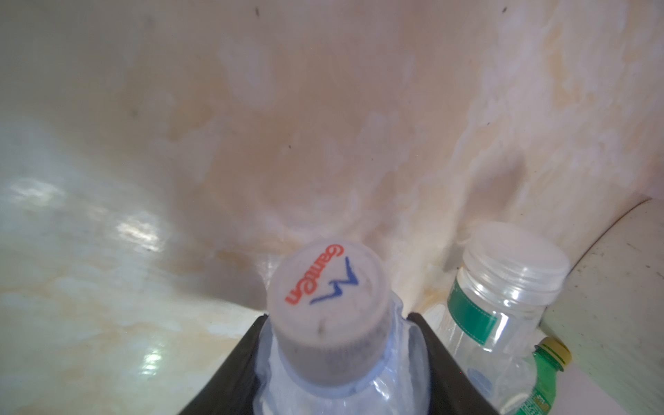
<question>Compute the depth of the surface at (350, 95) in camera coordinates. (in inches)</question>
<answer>3 inches.</answer>
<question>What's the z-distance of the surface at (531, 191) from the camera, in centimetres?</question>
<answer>15 centimetres.</answer>
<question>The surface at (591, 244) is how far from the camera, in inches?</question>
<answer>10 inches.</answer>
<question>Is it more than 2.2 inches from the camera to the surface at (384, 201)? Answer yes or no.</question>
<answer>Yes.</answer>
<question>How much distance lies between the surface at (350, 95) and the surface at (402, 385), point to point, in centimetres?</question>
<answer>9 centimetres.</answer>
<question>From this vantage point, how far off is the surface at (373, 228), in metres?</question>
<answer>0.11 metres.</answer>
